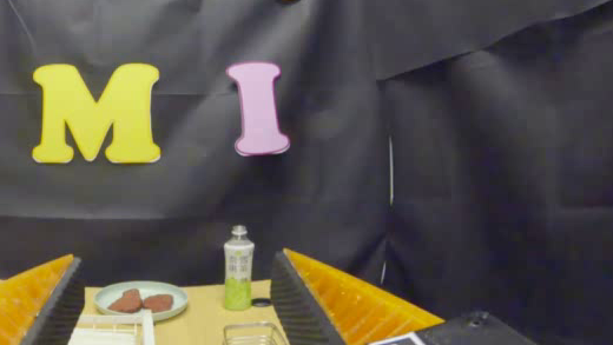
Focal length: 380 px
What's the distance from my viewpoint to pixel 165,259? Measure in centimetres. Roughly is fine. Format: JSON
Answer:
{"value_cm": 95}
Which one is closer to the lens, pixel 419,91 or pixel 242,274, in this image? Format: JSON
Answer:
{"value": "pixel 242,274"}
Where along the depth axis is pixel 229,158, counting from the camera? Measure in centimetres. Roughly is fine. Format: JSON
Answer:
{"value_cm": 101}
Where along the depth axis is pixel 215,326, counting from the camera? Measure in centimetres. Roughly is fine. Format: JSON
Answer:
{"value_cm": 64}
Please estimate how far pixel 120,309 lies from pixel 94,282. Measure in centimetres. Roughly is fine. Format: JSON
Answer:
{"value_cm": 27}
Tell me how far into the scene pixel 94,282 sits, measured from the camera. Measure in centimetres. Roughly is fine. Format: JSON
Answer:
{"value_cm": 86}
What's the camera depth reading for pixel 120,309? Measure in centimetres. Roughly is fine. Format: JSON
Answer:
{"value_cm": 66}
